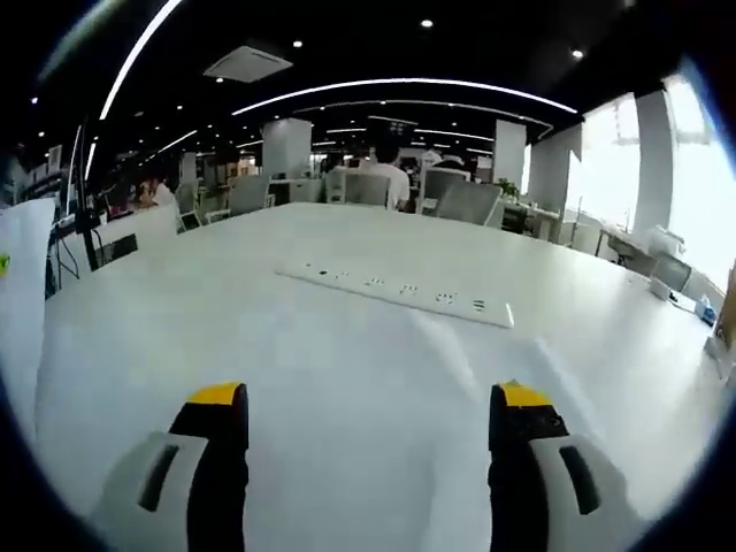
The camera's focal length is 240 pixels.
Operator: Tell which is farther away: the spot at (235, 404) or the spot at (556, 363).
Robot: The spot at (556, 363) is farther.
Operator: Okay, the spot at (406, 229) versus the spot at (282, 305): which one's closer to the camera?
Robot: The spot at (282, 305).
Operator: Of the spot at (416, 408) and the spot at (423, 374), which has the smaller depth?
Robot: The spot at (416, 408) is nearer the lens.
